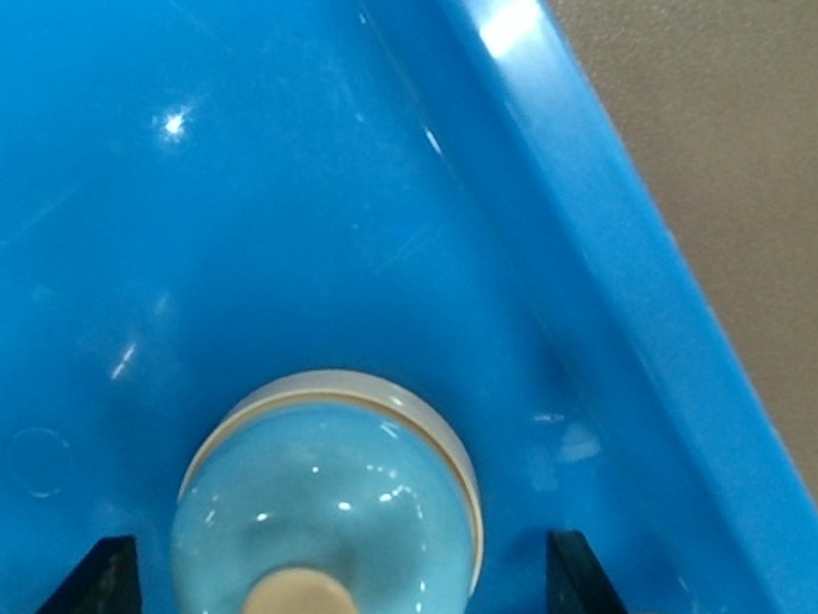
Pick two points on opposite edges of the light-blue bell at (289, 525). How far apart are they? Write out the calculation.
Actual span ~ 5.6 cm
Edges: (184, 481), (467, 600)
Apparent span = sqrt((467 - 184)**2 + (600 - 481)**2) = 307 px
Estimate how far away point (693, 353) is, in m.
0.112
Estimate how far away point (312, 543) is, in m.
0.111
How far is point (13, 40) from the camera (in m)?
0.144
